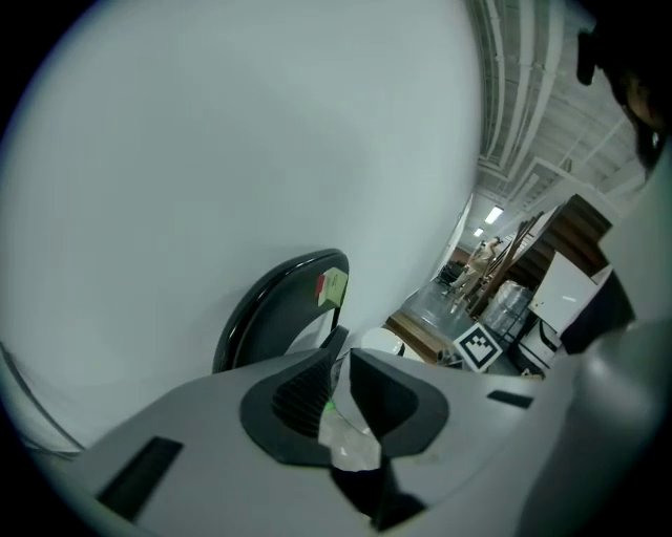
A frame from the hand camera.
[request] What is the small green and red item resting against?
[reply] It is on the backrest of the black chair.
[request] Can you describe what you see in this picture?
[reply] A fisheye view past a gripper's jaws shows a black chair by a plain pale wall, with a cluttered workspace, a black-and-white marker and exposed ceiling pipes off to the right.
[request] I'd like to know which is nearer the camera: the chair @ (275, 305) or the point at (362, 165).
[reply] the chair @ (275, 305)
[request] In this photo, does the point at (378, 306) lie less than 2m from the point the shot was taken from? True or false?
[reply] true
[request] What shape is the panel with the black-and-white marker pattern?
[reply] Square
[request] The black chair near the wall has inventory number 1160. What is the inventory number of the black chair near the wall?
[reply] 1160
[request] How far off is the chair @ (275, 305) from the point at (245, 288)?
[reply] approx. 0.152m
